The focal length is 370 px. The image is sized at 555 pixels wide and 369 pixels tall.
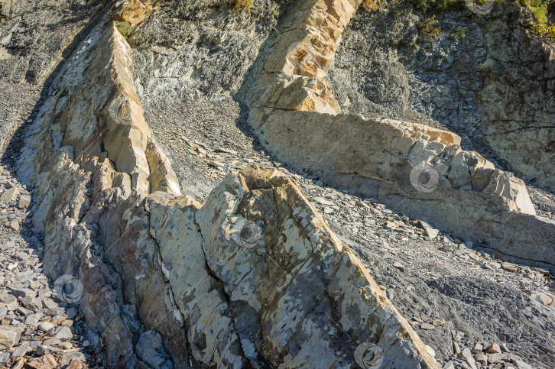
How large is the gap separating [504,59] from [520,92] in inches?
57.1

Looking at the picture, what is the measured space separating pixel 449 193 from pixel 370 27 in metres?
8.82

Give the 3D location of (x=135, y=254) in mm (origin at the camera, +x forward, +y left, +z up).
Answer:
(4925, 1883, -927)

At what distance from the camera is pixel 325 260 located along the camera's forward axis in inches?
134

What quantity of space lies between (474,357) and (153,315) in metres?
3.66

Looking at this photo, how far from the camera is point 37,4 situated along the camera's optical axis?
43.7 feet

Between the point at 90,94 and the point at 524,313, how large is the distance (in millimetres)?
9803

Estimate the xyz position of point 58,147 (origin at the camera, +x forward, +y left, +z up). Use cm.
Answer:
(830, 486, 83)

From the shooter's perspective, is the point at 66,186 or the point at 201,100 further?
the point at 201,100

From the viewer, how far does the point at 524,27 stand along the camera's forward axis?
12.4m

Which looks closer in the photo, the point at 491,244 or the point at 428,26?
the point at 491,244

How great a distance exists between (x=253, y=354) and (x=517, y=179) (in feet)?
22.1

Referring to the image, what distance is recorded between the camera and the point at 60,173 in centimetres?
722

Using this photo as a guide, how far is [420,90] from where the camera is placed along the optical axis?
1324 cm

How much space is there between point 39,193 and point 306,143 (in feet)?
20.3

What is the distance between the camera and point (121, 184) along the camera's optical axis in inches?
243

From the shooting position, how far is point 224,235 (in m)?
4.08

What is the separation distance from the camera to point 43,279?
16.7 feet

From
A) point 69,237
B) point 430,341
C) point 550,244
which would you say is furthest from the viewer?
point 550,244

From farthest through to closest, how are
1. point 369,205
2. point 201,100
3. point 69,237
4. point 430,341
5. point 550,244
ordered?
point 201,100 > point 369,205 > point 550,244 > point 69,237 > point 430,341

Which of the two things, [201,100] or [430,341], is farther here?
[201,100]

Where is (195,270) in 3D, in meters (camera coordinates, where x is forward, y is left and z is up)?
(4.23, 0.94, -0.99)

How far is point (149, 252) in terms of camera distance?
4816 mm
